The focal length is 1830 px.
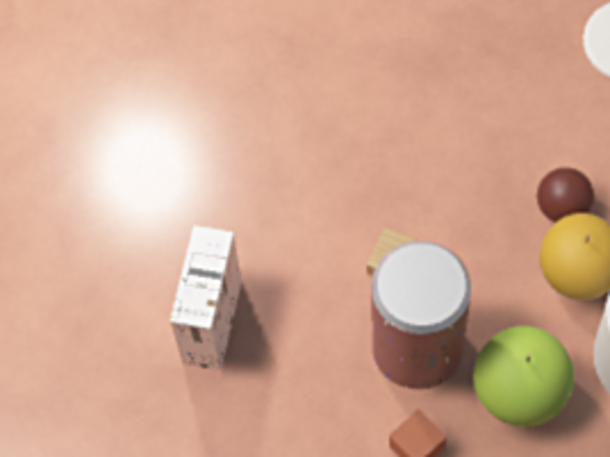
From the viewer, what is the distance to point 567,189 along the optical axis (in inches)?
51.76

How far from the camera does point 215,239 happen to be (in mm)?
1260

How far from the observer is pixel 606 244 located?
4.208 feet

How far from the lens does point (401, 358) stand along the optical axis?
1.245 metres

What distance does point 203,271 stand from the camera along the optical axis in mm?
1251

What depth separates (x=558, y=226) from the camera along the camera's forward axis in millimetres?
1298
